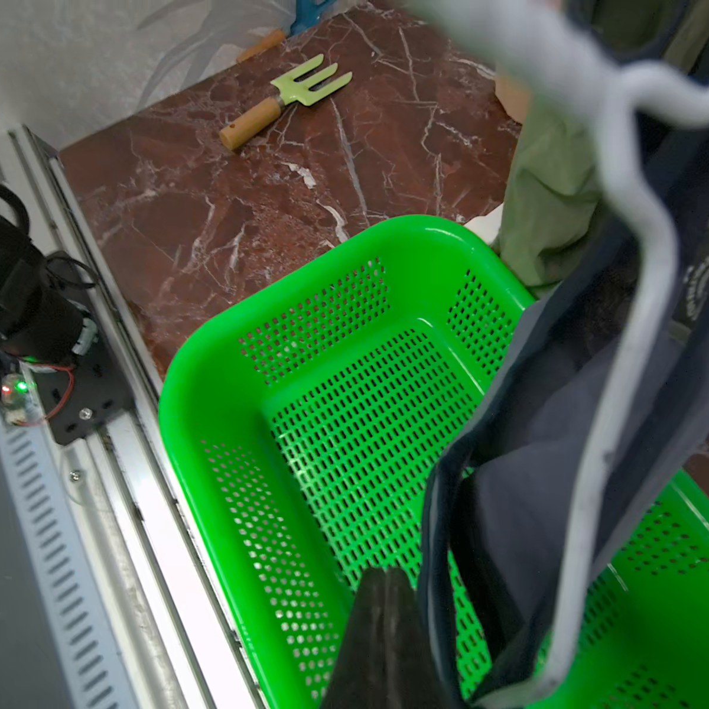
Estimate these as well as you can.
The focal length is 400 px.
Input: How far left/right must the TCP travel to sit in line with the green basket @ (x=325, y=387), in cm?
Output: left by 5.5 centimetres
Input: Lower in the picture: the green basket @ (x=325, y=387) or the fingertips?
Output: the fingertips
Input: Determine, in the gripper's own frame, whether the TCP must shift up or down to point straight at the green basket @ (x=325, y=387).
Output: down
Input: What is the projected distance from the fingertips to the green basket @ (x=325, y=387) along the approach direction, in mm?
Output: 259 millimetres
